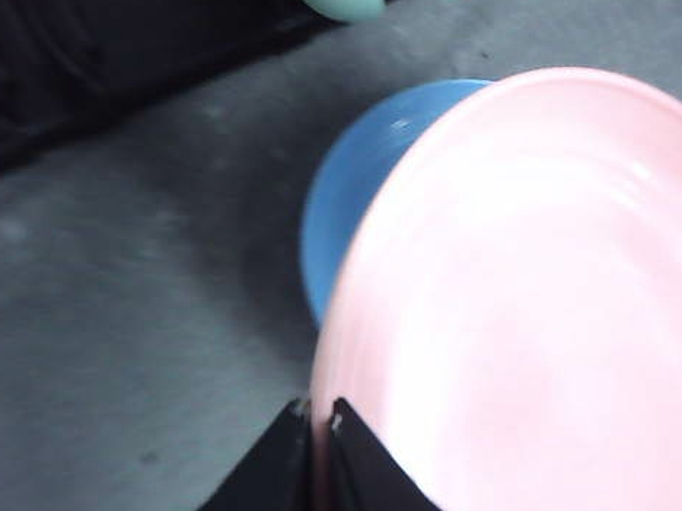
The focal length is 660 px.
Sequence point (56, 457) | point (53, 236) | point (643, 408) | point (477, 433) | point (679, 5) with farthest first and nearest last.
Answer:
point (679, 5) → point (53, 236) → point (56, 457) → point (643, 408) → point (477, 433)

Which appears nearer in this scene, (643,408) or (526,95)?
(526,95)

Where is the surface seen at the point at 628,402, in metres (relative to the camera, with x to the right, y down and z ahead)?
(0.073, 0.038, 0.172)

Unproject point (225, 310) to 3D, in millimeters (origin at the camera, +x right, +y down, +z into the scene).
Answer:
(-62, 30, 352)

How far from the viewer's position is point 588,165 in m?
0.18

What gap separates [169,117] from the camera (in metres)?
0.37

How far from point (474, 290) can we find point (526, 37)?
0.33 metres

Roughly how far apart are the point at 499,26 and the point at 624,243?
0.28 meters

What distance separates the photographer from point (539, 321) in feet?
0.53

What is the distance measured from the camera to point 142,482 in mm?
324

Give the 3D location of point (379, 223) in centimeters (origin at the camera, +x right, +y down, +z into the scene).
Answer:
(0.8, -0.6, 12.9)

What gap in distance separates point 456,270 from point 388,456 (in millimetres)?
64

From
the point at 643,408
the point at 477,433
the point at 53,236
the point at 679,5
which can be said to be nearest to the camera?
the point at 477,433

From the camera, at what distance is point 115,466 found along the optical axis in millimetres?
324

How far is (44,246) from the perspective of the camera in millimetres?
342

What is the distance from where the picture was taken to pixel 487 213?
159mm

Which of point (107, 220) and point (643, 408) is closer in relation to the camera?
point (643, 408)

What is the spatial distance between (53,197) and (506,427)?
0.929 feet

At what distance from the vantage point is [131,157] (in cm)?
36.2

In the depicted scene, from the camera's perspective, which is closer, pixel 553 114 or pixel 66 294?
pixel 553 114

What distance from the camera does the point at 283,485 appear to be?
90mm

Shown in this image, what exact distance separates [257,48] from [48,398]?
0.719 ft

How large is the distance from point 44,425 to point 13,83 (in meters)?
0.18
